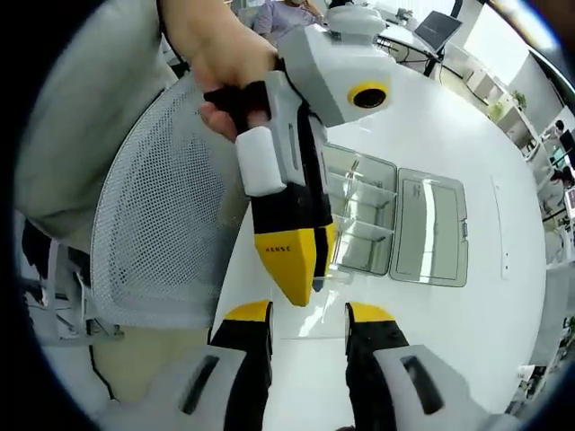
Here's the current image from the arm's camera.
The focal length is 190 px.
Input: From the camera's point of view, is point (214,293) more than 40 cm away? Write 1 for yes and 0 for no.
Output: 0
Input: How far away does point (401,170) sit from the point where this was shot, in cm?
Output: 25.2 cm
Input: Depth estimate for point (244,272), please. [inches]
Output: 9.4 in
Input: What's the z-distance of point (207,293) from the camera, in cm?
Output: 22.1 cm
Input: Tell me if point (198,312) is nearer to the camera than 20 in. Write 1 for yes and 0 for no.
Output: 1
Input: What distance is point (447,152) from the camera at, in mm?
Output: 340 mm
